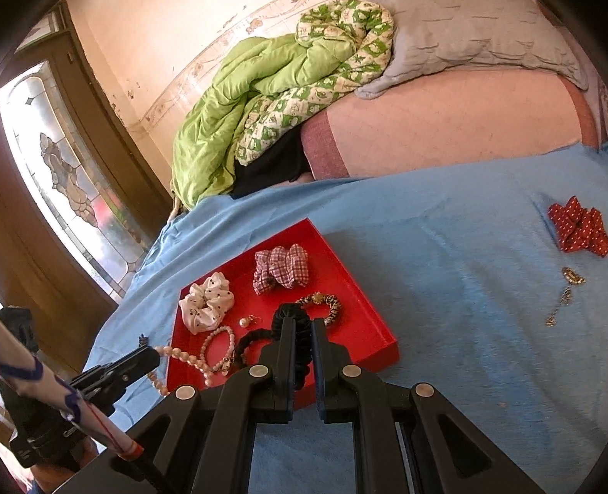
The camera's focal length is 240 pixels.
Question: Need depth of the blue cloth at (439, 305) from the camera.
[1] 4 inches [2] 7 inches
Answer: 2

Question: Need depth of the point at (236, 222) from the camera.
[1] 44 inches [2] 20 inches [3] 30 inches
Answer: 2

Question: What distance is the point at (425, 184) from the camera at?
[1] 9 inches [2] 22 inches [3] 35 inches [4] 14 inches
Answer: 4

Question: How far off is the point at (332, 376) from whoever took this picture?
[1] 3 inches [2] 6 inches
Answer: 1

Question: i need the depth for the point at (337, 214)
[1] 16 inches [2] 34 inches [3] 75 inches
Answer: 1

